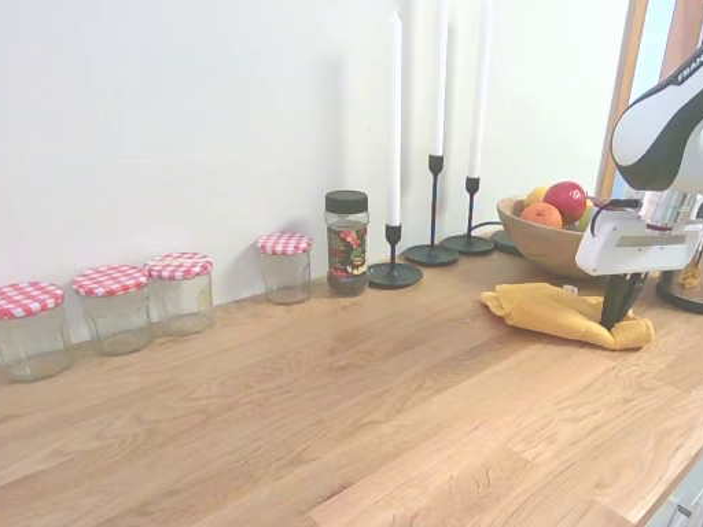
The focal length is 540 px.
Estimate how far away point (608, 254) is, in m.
0.671
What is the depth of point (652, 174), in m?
0.536
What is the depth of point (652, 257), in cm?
71.8
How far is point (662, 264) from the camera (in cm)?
73.6
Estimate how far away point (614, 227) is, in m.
0.652
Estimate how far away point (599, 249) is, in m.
0.659
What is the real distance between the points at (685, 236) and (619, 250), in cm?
13.0
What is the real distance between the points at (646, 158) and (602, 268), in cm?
17.6
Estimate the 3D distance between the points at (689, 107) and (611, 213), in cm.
18.5
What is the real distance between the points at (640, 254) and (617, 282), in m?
0.050
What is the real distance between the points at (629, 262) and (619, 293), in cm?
5.1
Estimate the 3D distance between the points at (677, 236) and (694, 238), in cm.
3.0
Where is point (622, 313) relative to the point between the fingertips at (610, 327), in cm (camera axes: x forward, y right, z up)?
-1.9, 1.1, 2.0
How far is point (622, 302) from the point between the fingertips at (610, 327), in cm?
4.9
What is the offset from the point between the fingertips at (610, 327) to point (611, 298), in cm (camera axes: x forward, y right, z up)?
-2.9, -0.8, 4.1
